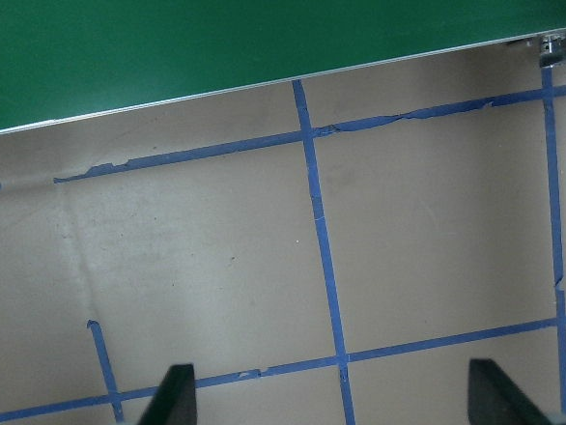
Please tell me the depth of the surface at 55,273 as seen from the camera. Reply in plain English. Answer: Somewhere near 46.0 cm.
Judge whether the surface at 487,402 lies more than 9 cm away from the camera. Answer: Yes
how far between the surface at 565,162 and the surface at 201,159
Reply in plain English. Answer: I'd say 36.2 cm.
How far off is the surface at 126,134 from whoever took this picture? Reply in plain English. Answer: 43.4 cm from the camera.
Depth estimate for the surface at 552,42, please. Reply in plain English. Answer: Estimated at 37.6 cm.
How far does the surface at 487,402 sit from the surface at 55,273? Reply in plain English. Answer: Close to 43.9 cm.
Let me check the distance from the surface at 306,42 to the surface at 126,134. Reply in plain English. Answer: My estimate is 19.8 cm.
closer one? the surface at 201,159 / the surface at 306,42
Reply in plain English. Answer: That would be the surface at 306,42.
